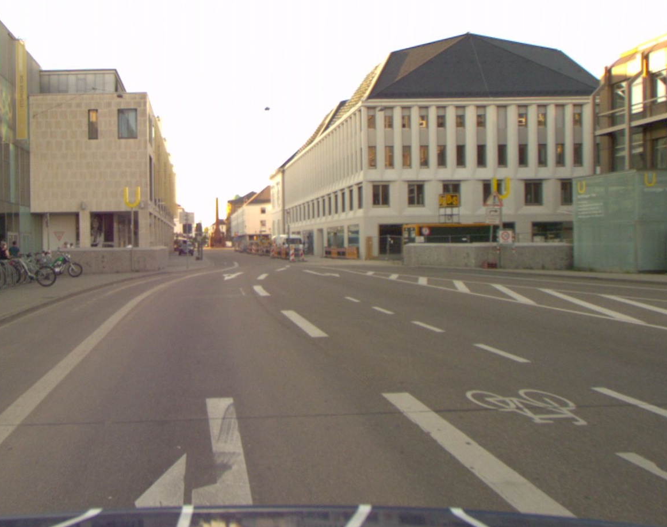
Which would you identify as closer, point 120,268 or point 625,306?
point 625,306

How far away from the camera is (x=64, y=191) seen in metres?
38.9

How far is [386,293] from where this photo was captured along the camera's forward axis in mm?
15067

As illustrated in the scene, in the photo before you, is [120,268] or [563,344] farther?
[120,268]

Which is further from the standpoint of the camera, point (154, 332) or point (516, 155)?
point (516, 155)

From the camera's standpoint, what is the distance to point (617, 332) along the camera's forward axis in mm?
9535

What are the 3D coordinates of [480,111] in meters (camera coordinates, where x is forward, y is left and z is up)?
(48.16, -11.24, 12.72)

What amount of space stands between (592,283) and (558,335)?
12327 millimetres

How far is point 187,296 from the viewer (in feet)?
48.1

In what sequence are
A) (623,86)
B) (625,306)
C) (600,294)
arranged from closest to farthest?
(625,306)
(600,294)
(623,86)

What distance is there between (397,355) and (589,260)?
21.9 metres

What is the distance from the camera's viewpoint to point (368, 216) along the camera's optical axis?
45.7m

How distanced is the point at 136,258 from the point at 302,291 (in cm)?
1252

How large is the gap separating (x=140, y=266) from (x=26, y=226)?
19.4 meters

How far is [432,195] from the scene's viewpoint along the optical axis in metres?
47.1

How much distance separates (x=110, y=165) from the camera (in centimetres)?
3979

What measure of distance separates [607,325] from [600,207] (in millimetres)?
17541

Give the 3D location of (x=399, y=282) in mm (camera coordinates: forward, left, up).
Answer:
(18498, -1863, -604)

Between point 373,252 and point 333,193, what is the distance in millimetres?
11870

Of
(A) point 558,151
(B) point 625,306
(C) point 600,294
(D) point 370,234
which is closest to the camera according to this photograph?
(B) point 625,306

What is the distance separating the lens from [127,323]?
9.93 m

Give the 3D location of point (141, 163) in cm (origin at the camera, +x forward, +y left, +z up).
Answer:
(4046, 1591, 824)

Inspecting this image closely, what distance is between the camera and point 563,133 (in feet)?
164
